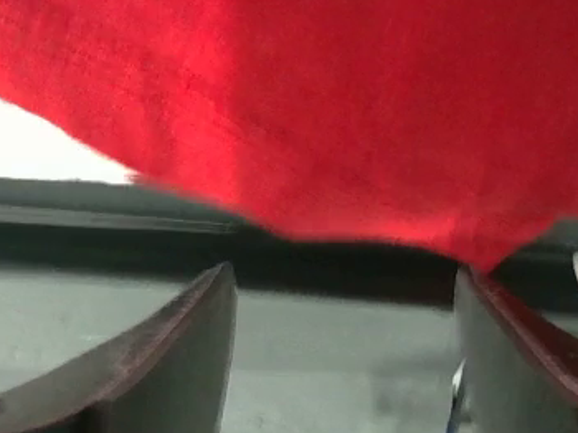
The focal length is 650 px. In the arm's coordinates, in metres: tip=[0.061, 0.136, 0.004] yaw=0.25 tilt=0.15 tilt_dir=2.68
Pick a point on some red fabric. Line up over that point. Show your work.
Red fabric: at (448, 23)
Going straight down, the gripper lands at: (348, 248)
Offset right in the picture ≈ 0.017 m
Offset up in the picture ≈ 0.067 m
Picture right, in the arm's axes = (cos(yaw), sin(yaw)) = (cos(0.25), sin(0.25)) = (0.969, 0.247)
Picture up, in the arm's axes = (-sin(yaw), cos(yaw)) = (-0.247, 0.969)
Move = offset right × picture right + offset up × picture up = 0.017 × (0.969, 0.247) + 0.067 × (-0.247, 0.969) = (0.000, 0.069) m
New position = tip + move = (0.061, 0.136) + (0.000, 0.069) = (0.061, 0.205) m
Length of the move = √(0.000² + 0.069²) = 0.069 m
Lined up before moving (within 0.02 m)? 0.069 ≥ 0.02, so no
